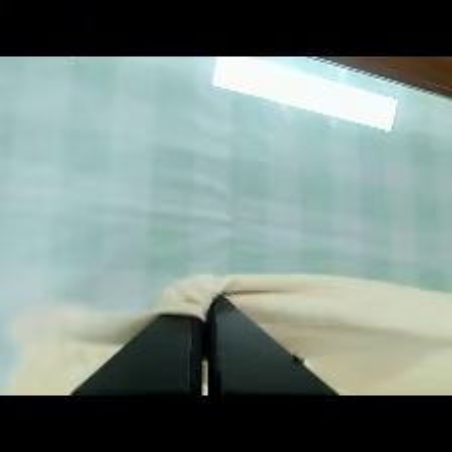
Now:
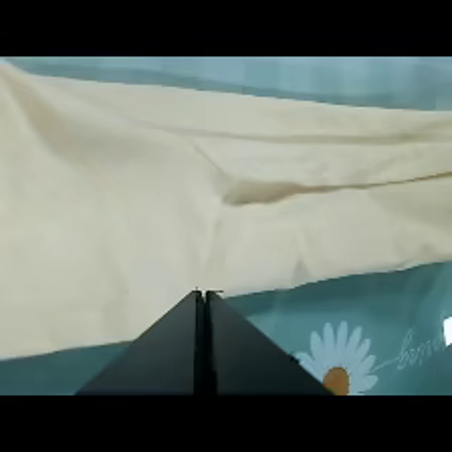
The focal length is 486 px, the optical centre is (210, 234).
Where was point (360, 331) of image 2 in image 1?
out of view
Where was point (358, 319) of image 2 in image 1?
out of view
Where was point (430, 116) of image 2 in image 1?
out of view
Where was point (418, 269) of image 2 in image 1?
out of view
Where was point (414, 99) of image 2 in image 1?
out of view
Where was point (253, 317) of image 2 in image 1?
out of view
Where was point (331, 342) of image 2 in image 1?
out of view
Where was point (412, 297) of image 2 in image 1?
out of view
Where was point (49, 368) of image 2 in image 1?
out of view
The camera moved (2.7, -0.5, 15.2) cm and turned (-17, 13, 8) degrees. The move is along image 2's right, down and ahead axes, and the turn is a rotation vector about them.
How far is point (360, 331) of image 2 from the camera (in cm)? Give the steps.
In image 1: out of view, so can't triangulate
Depth ≈ 46.0 cm
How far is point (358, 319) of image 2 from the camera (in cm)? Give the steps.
In image 1: out of view, so can't triangulate
Depth ≈ 45.9 cm
